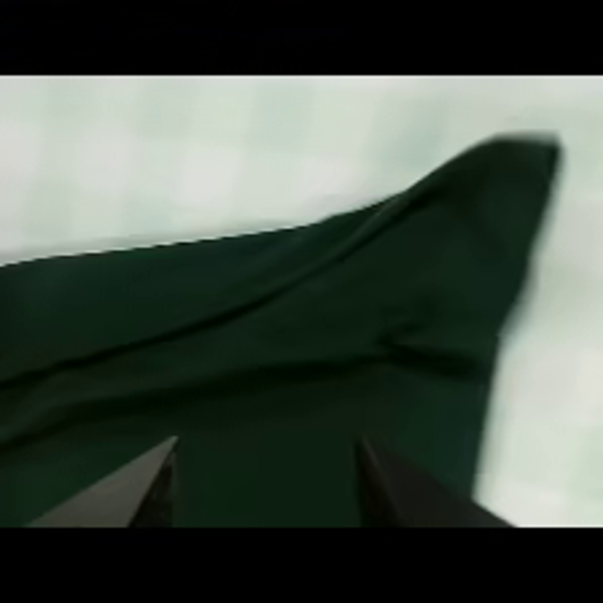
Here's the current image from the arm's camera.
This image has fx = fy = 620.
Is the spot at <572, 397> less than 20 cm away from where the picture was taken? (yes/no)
No.
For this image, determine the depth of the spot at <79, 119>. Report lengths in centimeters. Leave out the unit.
42
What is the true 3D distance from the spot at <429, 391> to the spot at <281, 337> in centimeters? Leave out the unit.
9
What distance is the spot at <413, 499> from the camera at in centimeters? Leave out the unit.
15
